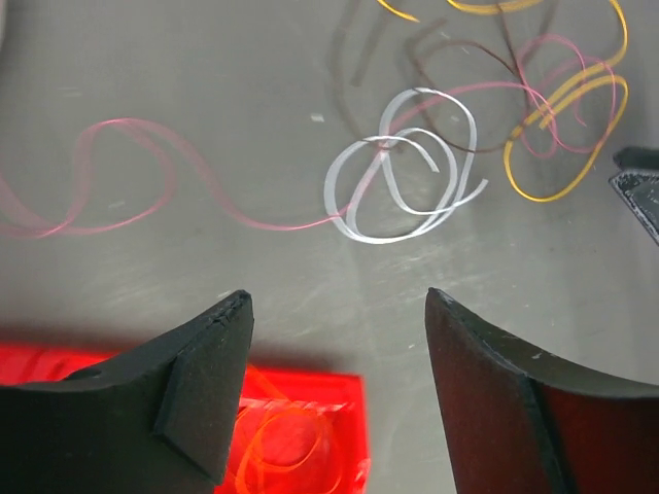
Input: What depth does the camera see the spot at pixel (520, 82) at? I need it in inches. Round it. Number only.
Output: 13
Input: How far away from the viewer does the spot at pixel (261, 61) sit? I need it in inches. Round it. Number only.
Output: 12
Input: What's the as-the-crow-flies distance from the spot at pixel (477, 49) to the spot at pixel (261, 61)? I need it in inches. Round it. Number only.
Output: 7
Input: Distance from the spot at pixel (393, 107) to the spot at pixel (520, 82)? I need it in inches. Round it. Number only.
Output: 4
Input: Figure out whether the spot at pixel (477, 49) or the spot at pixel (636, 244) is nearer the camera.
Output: spot at pixel (477, 49)
